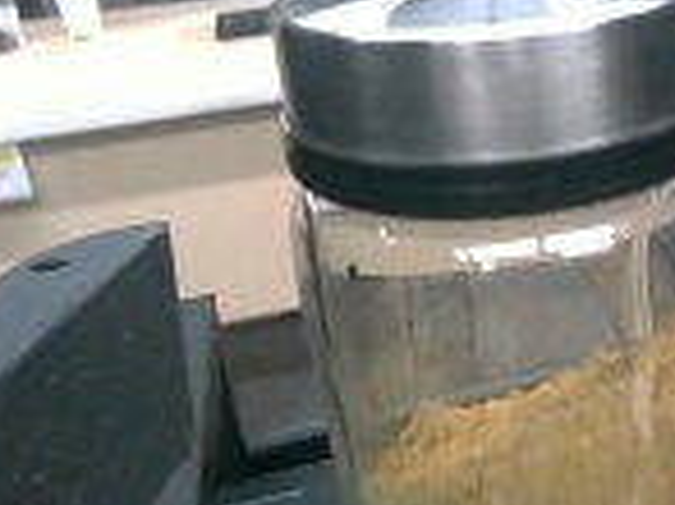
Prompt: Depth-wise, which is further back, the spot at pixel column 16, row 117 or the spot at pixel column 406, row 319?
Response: the spot at pixel column 16, row 117

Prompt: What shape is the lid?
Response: round

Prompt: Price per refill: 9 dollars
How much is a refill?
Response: 9 dollars

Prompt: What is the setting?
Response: an indoor room

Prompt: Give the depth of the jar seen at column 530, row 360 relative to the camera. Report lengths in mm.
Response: 142 mm

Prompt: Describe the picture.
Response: A clear jar with a silver and black lid holds a tan powdery substance, with a dark gripper part at the left and a pale surface behind.

